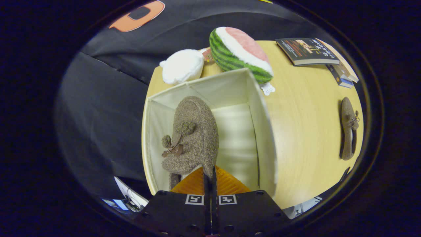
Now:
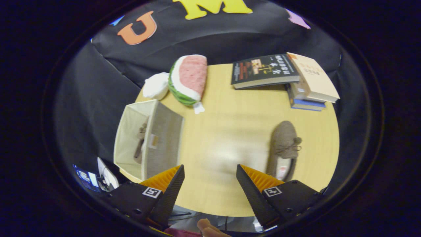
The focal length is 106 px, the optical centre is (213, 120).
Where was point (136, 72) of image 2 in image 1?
[135, 64]
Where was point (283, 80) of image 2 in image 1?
[329, 62]
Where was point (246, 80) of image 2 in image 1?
[307, 57]
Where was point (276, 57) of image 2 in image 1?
[314, 41]
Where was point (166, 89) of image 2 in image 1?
[202, 67]
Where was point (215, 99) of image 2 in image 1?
[281, 76]
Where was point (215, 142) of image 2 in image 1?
[305, 127]
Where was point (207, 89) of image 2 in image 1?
hidden
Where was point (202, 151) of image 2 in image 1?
[294, 142]
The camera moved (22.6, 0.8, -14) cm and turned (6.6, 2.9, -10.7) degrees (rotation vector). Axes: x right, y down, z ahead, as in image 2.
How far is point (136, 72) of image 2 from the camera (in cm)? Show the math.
In image 1: (135, 64)
Lens distortion: too large to triangulate
Estimated depth: about 67.4 cm
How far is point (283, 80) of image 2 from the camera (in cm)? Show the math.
In image 1: (329, 62)
Lens distortion: too large to triangulate
Estimated depth: about 28.2 cm
